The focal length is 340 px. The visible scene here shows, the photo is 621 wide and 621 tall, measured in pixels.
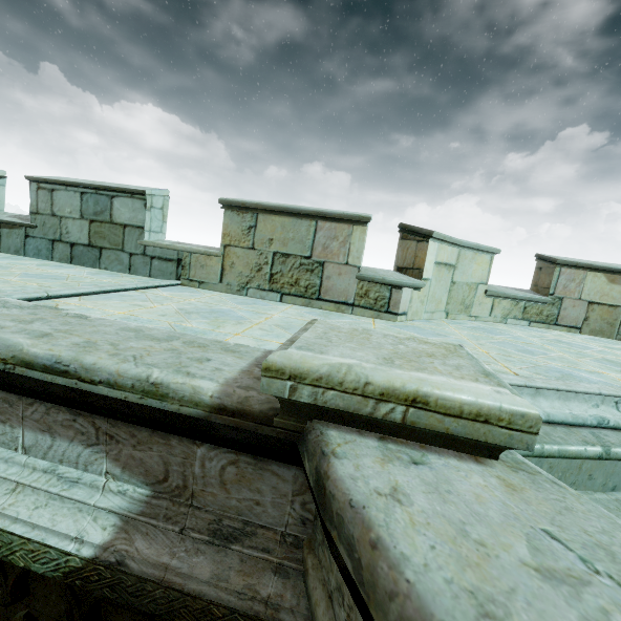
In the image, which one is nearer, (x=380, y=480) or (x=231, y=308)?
(x=380, y=480)

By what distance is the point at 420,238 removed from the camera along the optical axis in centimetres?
541

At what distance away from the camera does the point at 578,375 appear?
3.36 metres

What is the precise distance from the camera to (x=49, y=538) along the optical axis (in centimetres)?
166

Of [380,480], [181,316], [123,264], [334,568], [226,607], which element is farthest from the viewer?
[123,264]

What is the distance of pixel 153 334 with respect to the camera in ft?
6.79

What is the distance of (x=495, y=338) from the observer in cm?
487

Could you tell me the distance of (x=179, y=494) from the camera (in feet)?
5.64

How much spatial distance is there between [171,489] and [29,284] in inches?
126

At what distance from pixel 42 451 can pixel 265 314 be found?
8.45 feet

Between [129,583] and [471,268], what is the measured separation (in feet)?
21.0

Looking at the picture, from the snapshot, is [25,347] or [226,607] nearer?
[226,607]

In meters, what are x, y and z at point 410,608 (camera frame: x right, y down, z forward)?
(0.20, 0.60, 0.67)

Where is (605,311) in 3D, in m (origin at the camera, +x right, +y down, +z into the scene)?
(5.98, 0.01, 6.89)

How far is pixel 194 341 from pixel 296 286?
323 cm

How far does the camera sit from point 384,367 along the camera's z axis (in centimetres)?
128

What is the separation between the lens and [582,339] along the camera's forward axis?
6.22 m

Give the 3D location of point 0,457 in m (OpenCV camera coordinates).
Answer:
(-1.75, 0.83, 1.87)

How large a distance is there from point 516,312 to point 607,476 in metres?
5.32

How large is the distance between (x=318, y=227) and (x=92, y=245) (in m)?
3.92

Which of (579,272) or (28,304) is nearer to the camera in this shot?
(28,304)

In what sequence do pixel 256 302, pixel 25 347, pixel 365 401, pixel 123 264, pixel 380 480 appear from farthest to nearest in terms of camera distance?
pixel 123 264
pixel 256 302
pixel 25 347
pixel 365 401
pixel 380 480

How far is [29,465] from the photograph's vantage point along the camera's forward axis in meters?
1.84
